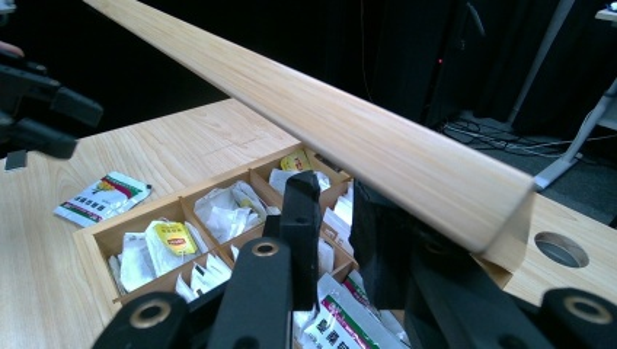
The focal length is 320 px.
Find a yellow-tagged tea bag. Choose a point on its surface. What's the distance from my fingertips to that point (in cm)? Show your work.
Where the fingertips would meet: at (332, 198), depth ~ 11.2 cm
Yellow-tagged tea bag: at (173, 236), depth ~ 24.8 cm
Forward = object depth - fingertip depth = 24.8 - 11.2 = 13.6 cm
Right of the fingertips ~ -11.4 cm
Down from the fingertips ~ 4.0 cm
Distance = sqrt(forward**2 + right**2 + down**2) = sqrt(13.6**2 + (-11.4)**2 + 4.0**2) = 18.2 cm
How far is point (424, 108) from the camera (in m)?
1.646
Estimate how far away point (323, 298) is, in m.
0.198
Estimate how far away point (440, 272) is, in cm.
6.3
